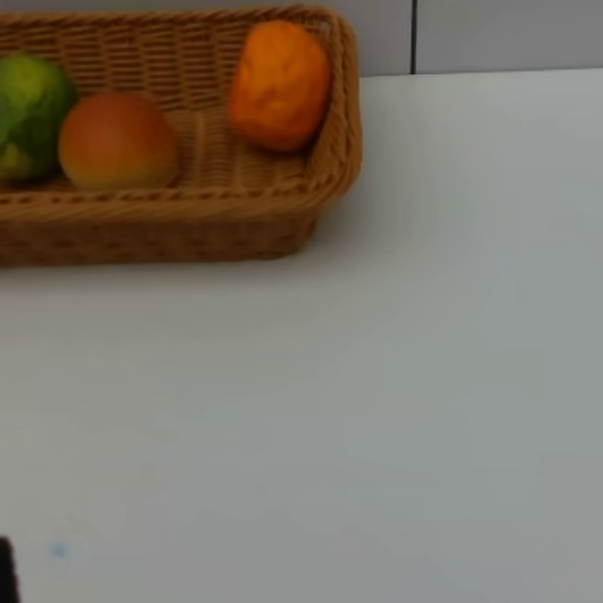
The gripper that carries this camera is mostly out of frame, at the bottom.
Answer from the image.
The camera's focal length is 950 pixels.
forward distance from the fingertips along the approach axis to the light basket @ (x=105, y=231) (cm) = 39.7
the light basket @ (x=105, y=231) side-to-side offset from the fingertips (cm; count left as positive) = 12.9
